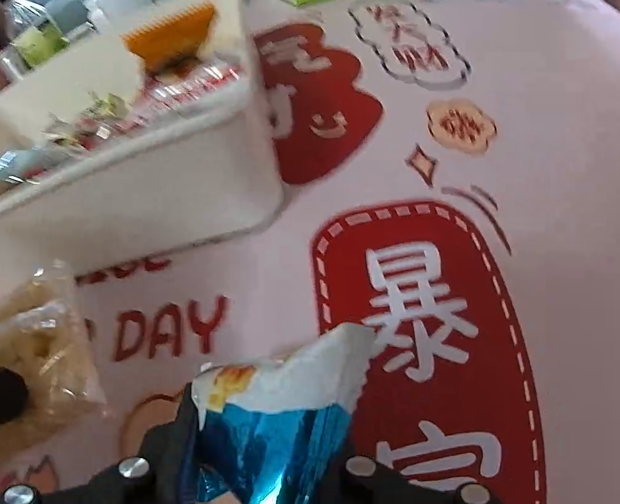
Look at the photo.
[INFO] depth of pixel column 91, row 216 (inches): 7
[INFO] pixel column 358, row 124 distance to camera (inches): 10
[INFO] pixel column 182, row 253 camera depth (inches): 9
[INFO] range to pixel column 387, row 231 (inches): 8
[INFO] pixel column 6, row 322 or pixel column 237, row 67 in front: pixel column 6, row 322
